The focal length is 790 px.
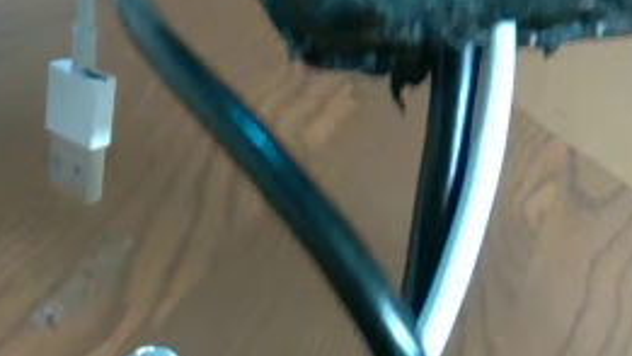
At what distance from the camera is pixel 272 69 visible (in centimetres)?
64.7

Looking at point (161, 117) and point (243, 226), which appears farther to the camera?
point (161, 117)

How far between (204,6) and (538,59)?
1.078 ft

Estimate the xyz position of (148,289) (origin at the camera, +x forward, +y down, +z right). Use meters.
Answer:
(0.418, 0.060, -0.091)

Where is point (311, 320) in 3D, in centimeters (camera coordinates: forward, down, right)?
(46.2, 8.5, -0.4)

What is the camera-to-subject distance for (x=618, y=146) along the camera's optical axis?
0.80m

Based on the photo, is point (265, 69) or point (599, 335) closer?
point (599, 335)

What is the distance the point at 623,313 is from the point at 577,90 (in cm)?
24.4

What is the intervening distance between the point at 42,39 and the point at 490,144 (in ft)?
1.63

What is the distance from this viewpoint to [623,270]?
68.8 cm

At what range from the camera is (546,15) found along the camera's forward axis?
0.08 m

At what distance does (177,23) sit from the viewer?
2.057ft

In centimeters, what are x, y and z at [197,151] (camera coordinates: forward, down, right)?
(52.4, -1.7, -8.0)

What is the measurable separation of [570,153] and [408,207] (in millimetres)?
273

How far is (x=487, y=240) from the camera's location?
619 millimetres

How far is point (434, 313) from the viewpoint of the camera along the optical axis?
85mm

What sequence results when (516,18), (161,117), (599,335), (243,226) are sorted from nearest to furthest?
(516,18) → (243,226) → (161,117) → (599,335)

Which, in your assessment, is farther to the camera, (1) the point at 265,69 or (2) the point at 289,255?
(1) the point at 265,69

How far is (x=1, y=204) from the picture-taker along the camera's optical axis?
1.347 ft

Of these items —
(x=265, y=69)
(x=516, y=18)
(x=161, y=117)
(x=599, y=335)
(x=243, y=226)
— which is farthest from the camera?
(x=265, y=69)

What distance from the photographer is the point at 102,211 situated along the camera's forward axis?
443 mm

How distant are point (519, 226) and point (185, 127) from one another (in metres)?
0.29
